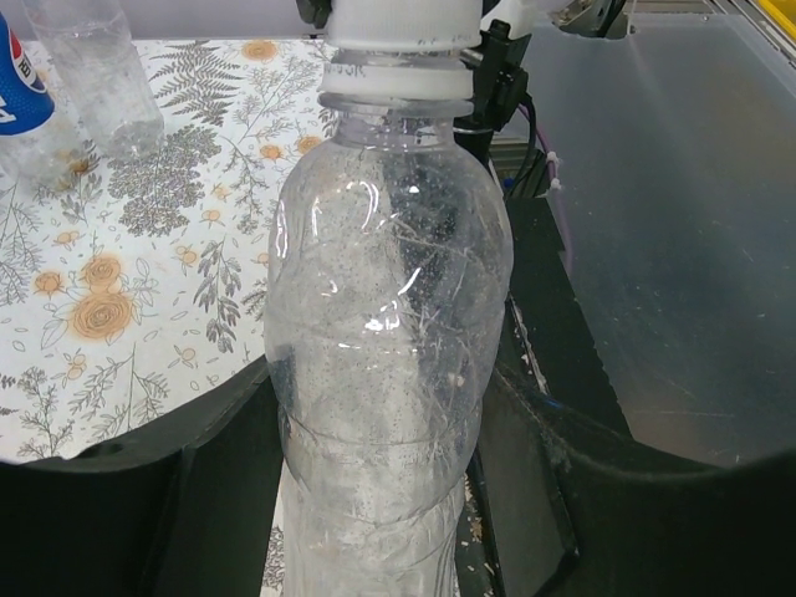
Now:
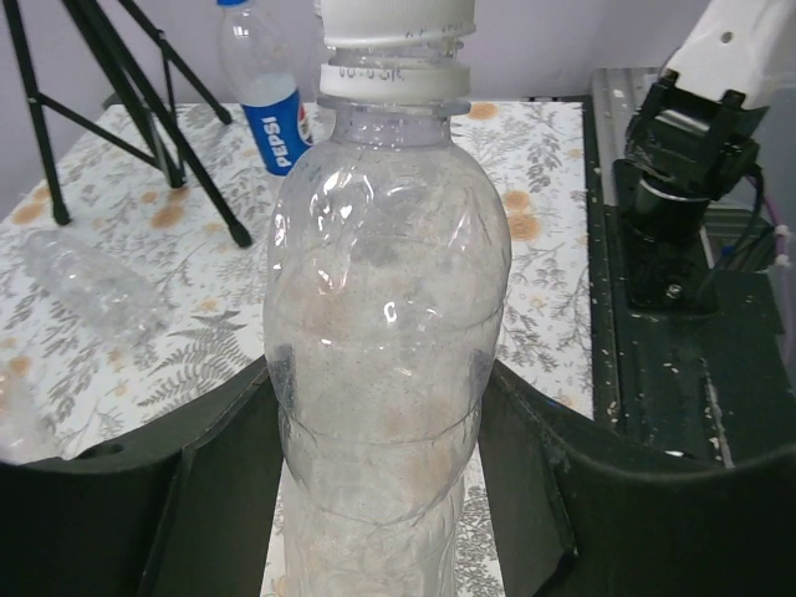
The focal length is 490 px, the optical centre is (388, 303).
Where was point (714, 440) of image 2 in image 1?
[525, 357]
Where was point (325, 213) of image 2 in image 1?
moved
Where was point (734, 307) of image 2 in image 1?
[524, 232]
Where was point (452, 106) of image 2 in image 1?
moved
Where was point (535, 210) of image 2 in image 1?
hidden
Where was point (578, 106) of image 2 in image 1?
hidden
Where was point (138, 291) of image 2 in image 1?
out of view
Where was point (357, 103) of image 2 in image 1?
moved
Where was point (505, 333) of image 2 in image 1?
hidden
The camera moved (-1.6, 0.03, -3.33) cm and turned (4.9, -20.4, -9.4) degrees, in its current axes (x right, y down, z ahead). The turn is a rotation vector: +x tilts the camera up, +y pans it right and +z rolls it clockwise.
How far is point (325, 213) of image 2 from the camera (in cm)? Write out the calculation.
Same point in image 1: it moved, so can't triangulate
Estimated depth ≈ 9.6 cm
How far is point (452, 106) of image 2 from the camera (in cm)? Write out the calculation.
Same point in image 1: it moved, so can't triangulate
Estimated depth ≈ 9.5 cm
